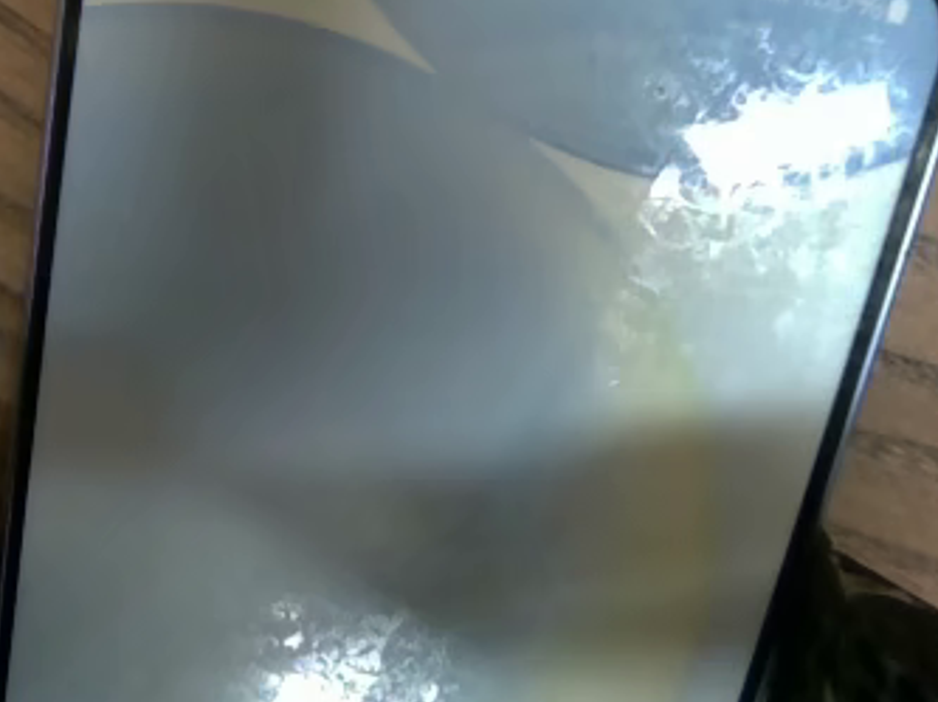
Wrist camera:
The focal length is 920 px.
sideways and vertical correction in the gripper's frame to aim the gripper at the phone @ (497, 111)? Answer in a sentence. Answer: Aligning the claw with the phone @ (497, 111) in the gripper frame takes 1.0 centimeters right and 4.9 centimeters up.
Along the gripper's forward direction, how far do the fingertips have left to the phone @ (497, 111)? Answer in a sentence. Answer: The approach depth from the fingertips to the phone @ (497, 111) is about 0.9 centimeters.
